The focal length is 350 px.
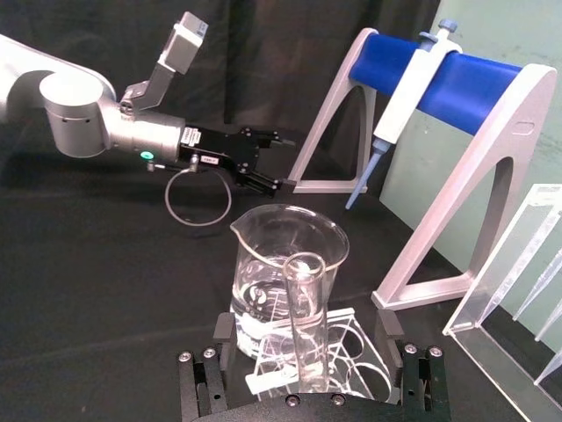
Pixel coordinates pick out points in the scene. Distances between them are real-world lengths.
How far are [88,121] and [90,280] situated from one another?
17.3cm

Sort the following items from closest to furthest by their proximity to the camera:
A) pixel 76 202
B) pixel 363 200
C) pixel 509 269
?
pixel 509 269, pixel 76 202, pixel 363 200

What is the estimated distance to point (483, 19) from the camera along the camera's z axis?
2.376ft

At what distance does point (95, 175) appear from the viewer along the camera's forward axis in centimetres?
53.0

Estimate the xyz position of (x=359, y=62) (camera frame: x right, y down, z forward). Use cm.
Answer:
(11.7, -22.0, 50.8)

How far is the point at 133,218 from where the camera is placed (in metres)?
0.457

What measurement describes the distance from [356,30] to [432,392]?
0.868m

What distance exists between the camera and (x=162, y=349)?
30.5 cm

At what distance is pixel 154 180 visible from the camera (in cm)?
54.8

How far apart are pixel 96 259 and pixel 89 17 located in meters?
0.532

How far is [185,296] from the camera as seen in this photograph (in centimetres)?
36.1

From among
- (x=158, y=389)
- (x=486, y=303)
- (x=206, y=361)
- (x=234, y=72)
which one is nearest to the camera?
(x=206, y=361)

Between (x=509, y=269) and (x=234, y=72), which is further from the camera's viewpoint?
(x=234, y=72)

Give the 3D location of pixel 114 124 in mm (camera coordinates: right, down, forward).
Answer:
(-186, -98, 385)

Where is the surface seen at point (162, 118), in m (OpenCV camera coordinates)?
(-0.138, -0.110, 0.405)

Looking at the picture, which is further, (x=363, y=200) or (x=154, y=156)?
(x=363, y=200)

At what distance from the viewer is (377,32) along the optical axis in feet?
1.615

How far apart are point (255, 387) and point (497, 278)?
251 millimetres

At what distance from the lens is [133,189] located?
20.26 inches

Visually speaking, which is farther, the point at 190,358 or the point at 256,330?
the point at 256,330

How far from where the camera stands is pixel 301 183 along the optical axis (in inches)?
24.40

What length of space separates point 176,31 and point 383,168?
2.538 ft

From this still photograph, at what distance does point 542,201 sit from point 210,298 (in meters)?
0.321
